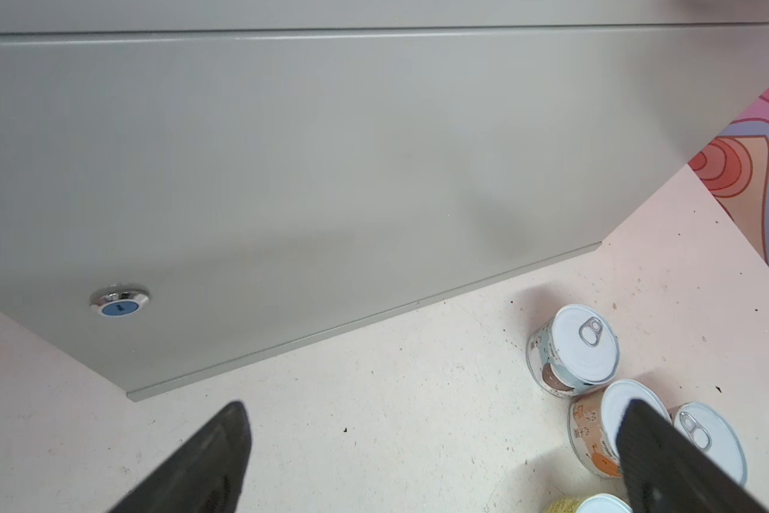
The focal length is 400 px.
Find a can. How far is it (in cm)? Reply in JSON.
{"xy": [571, 350], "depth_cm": 39.7}
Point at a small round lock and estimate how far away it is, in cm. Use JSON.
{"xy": [120, 300], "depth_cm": 21.5}
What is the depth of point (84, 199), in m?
0.156
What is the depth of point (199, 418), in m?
0.340
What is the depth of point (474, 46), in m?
0.171
